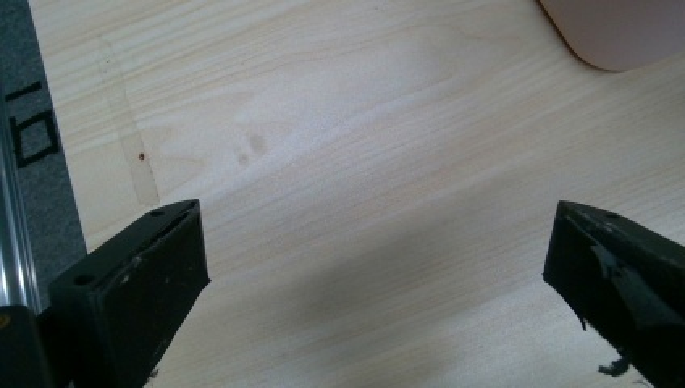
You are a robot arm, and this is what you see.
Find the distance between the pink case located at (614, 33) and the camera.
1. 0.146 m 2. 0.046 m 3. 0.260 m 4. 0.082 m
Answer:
1
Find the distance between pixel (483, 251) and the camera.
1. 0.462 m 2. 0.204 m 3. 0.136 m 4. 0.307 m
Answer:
3
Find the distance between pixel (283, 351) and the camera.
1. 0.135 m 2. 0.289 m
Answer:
1
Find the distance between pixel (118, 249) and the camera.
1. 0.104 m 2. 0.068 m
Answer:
2
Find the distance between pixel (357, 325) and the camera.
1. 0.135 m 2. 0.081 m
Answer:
1
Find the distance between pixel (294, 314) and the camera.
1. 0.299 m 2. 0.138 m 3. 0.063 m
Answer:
2
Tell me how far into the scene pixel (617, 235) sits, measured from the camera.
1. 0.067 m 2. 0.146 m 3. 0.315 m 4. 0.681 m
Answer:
1
